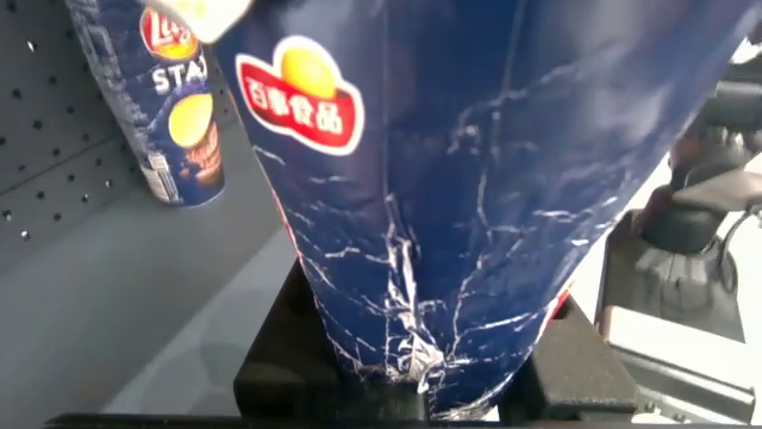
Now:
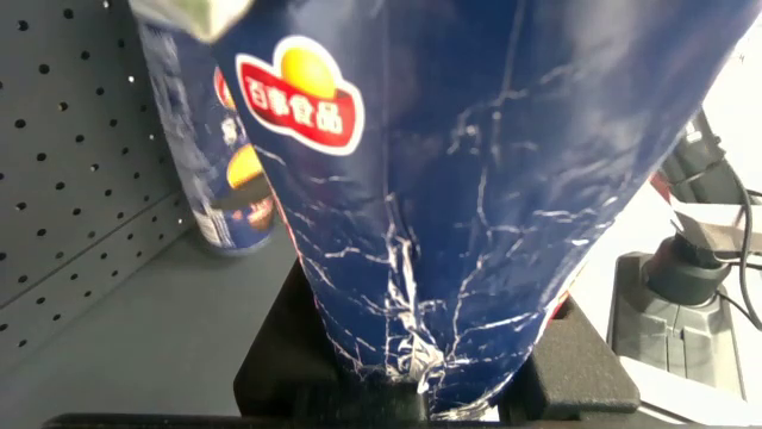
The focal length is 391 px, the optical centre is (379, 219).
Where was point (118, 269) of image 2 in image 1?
[60, 213]
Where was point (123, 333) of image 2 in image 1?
[61, 274]
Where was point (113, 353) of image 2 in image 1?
[49, 293]
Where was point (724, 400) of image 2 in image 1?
[722, 347]
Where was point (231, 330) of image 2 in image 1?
[176, 270]
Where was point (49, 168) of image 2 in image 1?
out of view
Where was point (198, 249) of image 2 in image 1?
[150, 200]
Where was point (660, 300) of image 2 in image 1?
[654, 250]
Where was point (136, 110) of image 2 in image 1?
[60, 34]
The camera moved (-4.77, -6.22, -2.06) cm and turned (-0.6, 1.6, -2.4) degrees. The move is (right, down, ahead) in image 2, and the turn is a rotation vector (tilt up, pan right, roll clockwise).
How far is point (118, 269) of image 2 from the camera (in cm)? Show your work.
In image 1: (60, 213)
Lens distortion: small
With the camera's turn undone = (60, 213) rotated by (0.6, -1.6, 2.4) degrees = (42, 195)
Disparity in x = 42 - 118 = -76 px
Pixels from centre = 42 - 379 = -337 px
Depth = (focal length * move right - pixels from centre * move ahead) / disparity = (391 * (-4.77) - (-337) * (-2.06)) / (-76) = (-1865.07 - 694.22) / (-76) = -2559.29 / (-76) = 33.7 cm
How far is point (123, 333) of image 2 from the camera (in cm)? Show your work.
In image 1: (61, 274)
Lens distortion: small
With the camera's turn undone = (61, 274) rotated by (0.6, -1.6, 2.4) degrees = (41, 257)
Disparity in x = 41 - 123 = -82 px
Pixels from centre = 41 - 379 = -338 px
Depth = (focal length * move right - pixels from centre * move ahead) / disparity = (391 * (-4.77) - (-338) * (-2.06)) / (-82) = (-1865.07 - 696.28) / (-82) = -2561.35 / (-82) = 31.2 cm
